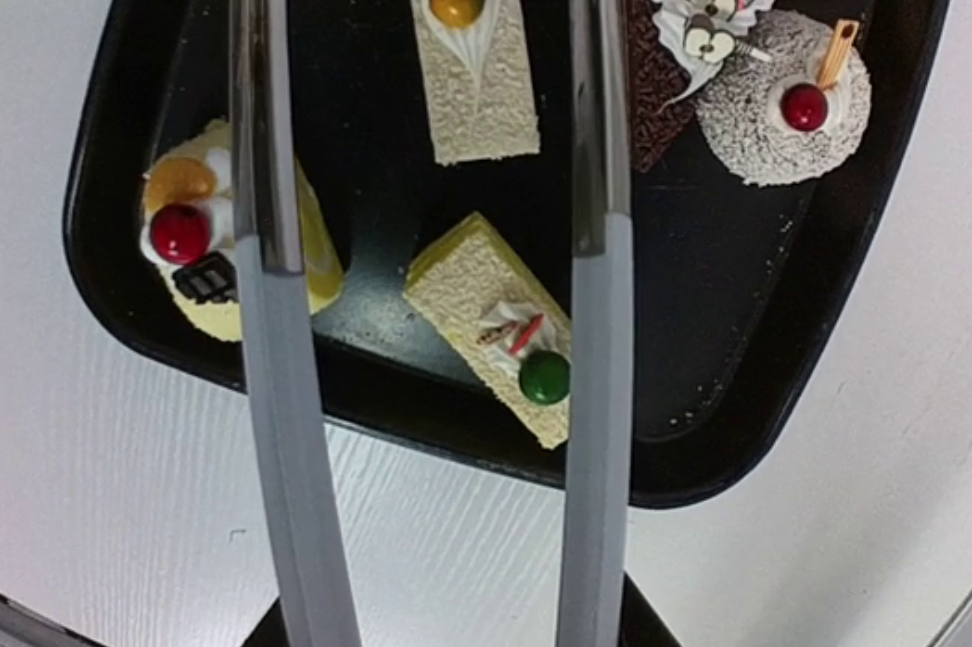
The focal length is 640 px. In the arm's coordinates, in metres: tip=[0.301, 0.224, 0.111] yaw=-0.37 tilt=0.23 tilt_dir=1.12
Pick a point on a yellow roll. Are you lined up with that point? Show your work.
Yellow roll: at (199, 236)
Where the gripper would land: (452, 344)
Error right in the picture ≈ -0.057 m
Error up in the picture ≈ 0.049 m
Picture right, in the arm's axes = (cos(yaw), sin(yaw)) = (cos(-0.37), sin(-0.37)) = (0.932, -0.362)
Picture up, in the arm's axes = (-sin(yaw), cos(yaw)) = (0.362, 0.932)
Move = error right × picture right + error up × picture up = -0.057 × (0.932, -0.362) + 0.049 × (0.362, 0.932) = (-0.035, 0.066) m
New position = tip + move = (0.301, 0.224) + (-0.035, 0.066) = (0.266, 0.290) m
Length of the move = √((-0.035)² + 0.066²) = 0.075 m
Lined up (within 0.02 m)? 0.075 ≥ 0.02, so no
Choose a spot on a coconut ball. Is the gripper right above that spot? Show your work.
Coconut ball: at (792, 97)
Where the gripper would land: (452, 344)
Error right in the picture ≈ 0.092 m
Error up in the picture ≈ 0.080 m
Picture right, in the arm's axes = (cos(yaw), sin(yaw)) = (cos(-0.37), sin(-0.37)) = (0.932, -0.362)
Picture up, in the arm's axes = (-sin(yaw), cos(yaw)) = (0.362, 0.932)
Move = error right × picture right + error up × picture up = 0.092 × (0.932, -0.362) + 0.080 × (0.362, 0.932) = (0.115, 0.041) m
New position = tip + move = (0.301, 0.224) + (0.115, 0.041) = (0.416, 0.265) m
Length of the move = √(0.115² + 0.041²) = 0.122 m
Lined up (within 0.02 m)? 0.122 ≥ 0.02, so no
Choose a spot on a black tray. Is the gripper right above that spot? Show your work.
Black tray: at (848, 282)
Where the gripper would land: (452, 344)
Error right in the picture ≈ 0.126 m
Error up in the picture ≈ 0.023 m
Picture right, in the arm's axes = (cos(yaw), sin(yaw)) = (cos(-0.37), sin(-0.37)) = (0.932, -0.362)
Picture up, in the arm's axes = (-sin(yaw), cos(yaw)) = (0.362, 0.932)
Move = error right × picture right + error up × picture up = 0.126 × (0.932, -0.362) + 0.023 × (0.362, 0.932) = (0.126, -0.024) m
New position = tip + move = (0.301, 0.224) + (0.126, -0.024) = (0.427, 0.200) m
Length of the move = √(0.126² + (-0.024)²) = 0.128 m
Lined up (within 0.02 m)? 0.128 ≥ 0.02, so no
